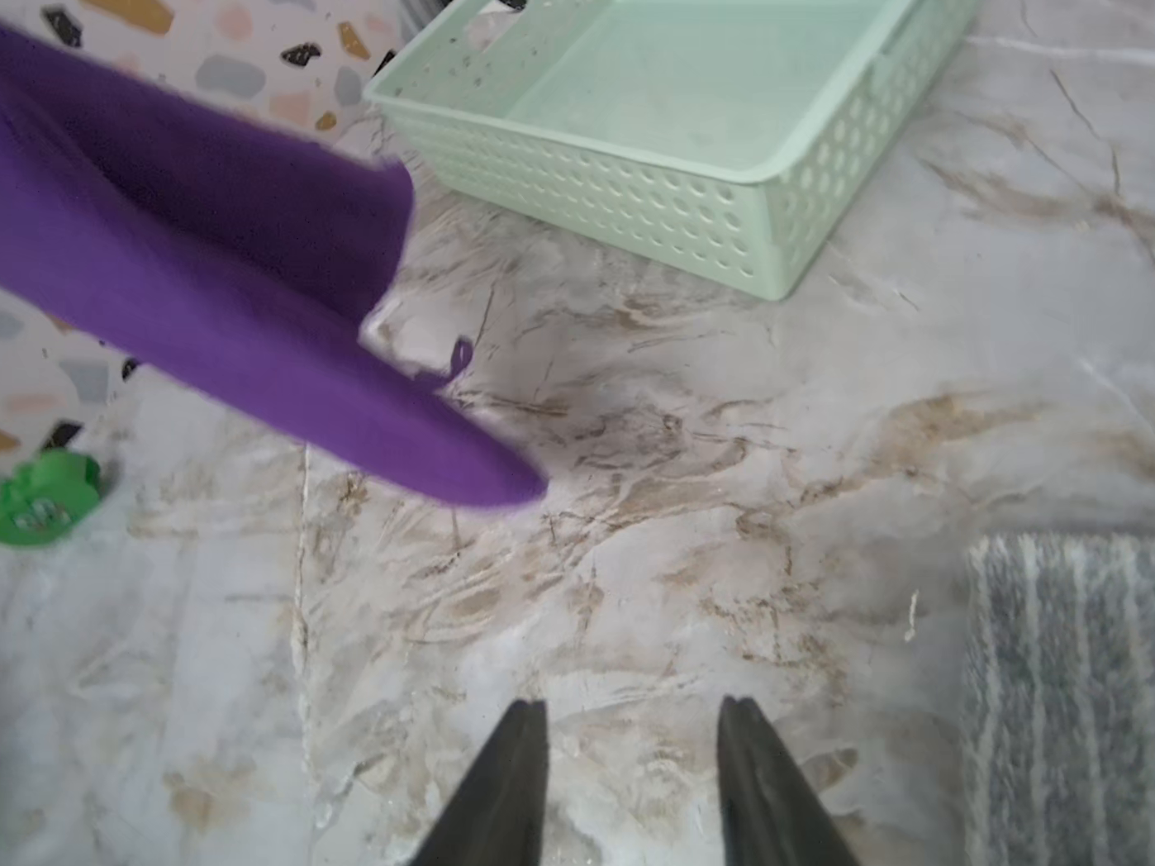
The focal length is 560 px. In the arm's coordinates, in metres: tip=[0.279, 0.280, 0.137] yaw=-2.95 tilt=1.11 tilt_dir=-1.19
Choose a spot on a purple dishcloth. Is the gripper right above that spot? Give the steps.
Purple dishcloth: at (170, 240)
Where the gripper would land: (762, 778)
Offset right in the picture ≈ -0.104 m
Offset up in the picture ≈ 0.098 m
Picture right, in the arm's axes = (cos(yaw), sin(yaw)) = (cos(-2.95), sin(-2.95)) = (-0.982, -0.190)
Picture up, in the arm's axes = (-sin(yaw), cos(yaw)) = (0.190, -0.982)
Move = offset right · picture right + offset up · picture up = -0.104 · (-0.982, -0.190) + 0.098 · (0.190, -0.982) = (0.121, -0.076) m
Target = tip + move = (0.279, 0.280) + (0.121, -0.076) = (0.400, 0.204) m
Distance to move = √(0.121² + (-0.076)²) = 0.143 m
Lined up (within 0.02 m)? 0.143 ≥ 0.02, so no
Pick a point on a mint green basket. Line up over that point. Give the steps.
Mint green basket: at (682, 109)
Where the gripper would land: (762, 778)
Offset right in the picture ≈ -0.008 m
Offset up in the picture ≈ 0.370 m
Picture right, in the arm's axes = (cos(yaw), sin(yaw)) = (cos(-2.95), sin(-2.95)) = (-0.982, -0.190)
Picture up, in the arm's axes = (-sin(yaw), cos(yaw)) = (0.190, -0.982)
Move = offset right · picture right + offset up · picture up = -0.008 · (-0.982, -0.190) + 0.370 · (0.190, -0.982) = (0.078, -0.362) m
Target = tip + move = (0.279, 0.280) + (0.078, -0.362) = (0.357, -0.082) m
Distance to move = √(0.078² + (-0.362)²) = 0.370 m
Lined up before moving (within 0.02 m)? 0.370 ≥ 0.02, so no
